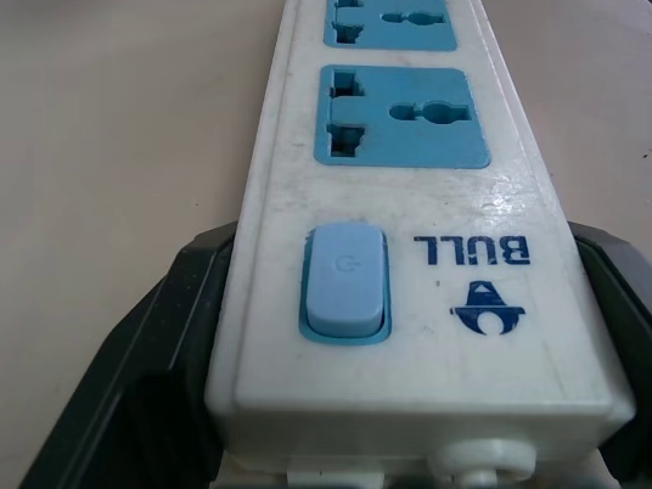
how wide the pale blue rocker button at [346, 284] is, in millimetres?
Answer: 11 mm wide.
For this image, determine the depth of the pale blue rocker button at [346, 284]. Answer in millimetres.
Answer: Roughly 68 mm from the viewpoint.
